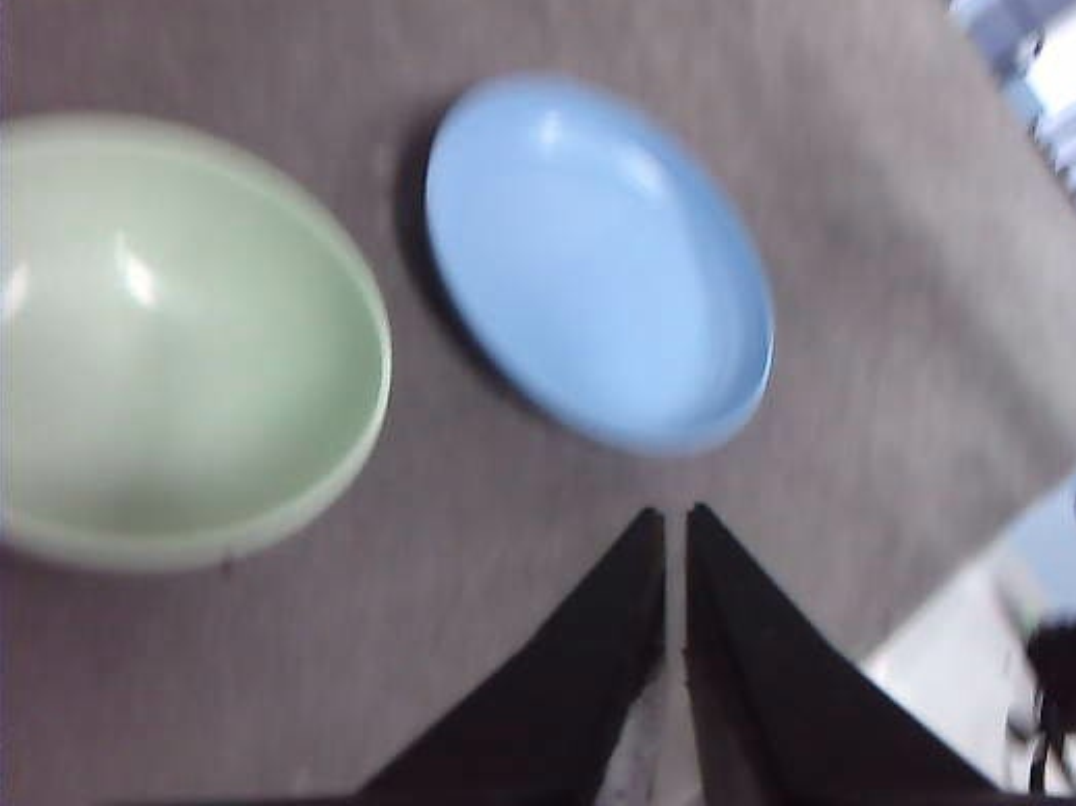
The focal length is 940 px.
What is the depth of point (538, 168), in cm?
47.3
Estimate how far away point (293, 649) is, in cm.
29.9
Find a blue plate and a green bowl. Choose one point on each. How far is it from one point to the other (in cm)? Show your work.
Blue plate: pixel (596, 255), depth ≈ 47.1 cm
Green bowl: pixel (175, 340), depth ≈ 31.6 cm
Gap across the image ≈ 13.2 cm
Depth gap = 47.1 - 31.6 = 15.5 cm
Straight-line distance = √(gap across the image² + depth gap²) = √(13.2² + 15.5²) = 20.4 cm
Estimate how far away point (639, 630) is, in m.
0.09
